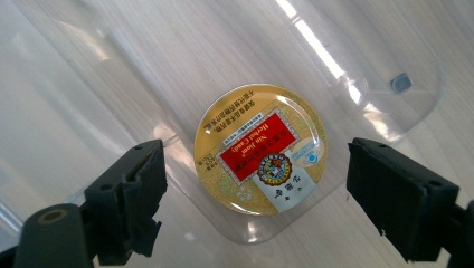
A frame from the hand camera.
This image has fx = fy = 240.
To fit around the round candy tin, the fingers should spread 0.068 meters.
